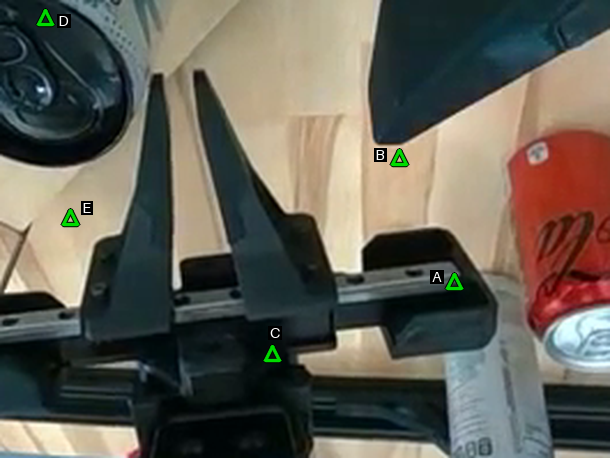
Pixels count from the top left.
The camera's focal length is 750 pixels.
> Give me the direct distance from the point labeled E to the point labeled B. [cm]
23
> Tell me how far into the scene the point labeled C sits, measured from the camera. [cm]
24
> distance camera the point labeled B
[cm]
46
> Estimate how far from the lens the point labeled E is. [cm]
51
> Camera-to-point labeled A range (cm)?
26
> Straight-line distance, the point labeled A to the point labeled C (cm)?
7
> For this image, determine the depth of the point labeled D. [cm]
17
